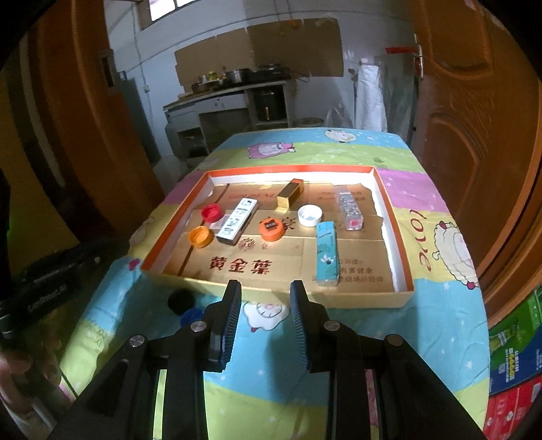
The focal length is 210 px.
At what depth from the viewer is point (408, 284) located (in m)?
0.160

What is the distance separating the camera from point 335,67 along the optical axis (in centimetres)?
147.3

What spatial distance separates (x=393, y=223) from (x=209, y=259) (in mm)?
230

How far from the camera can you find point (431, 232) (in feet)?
0.740

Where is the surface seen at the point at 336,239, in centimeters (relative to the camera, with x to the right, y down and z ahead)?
(8.1, 0.8, 23.7)

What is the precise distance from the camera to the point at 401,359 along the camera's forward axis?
5.4 centimetres

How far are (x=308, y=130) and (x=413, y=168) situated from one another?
1.079 feet

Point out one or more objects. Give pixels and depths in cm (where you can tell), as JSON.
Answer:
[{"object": "colourful cartoon cloth", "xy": [450, 243]}, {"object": "kitchen counter", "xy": [231, 98], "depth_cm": 147.5}, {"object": "clear patterned box", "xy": [350, 209]}, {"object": "blue cap", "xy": [191, 315], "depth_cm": 19.5}, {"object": "shallow cardboard tray", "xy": [367, 240], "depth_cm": 23.3}]

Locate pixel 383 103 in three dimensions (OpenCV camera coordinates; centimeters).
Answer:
(81.1, -89.4, 108.1)

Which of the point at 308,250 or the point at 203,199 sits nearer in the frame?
the point at 308,250

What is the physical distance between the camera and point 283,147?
482 mm

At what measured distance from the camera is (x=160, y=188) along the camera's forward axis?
39.7 centimetres

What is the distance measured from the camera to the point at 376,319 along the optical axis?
16.7cm

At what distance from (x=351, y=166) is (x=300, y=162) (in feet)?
0.402

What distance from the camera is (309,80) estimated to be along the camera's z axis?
160.6 cm

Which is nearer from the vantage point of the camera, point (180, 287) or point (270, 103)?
point (180, 287)

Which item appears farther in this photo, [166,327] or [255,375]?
[166,327]

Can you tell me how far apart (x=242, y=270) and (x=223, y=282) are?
0.086 ft
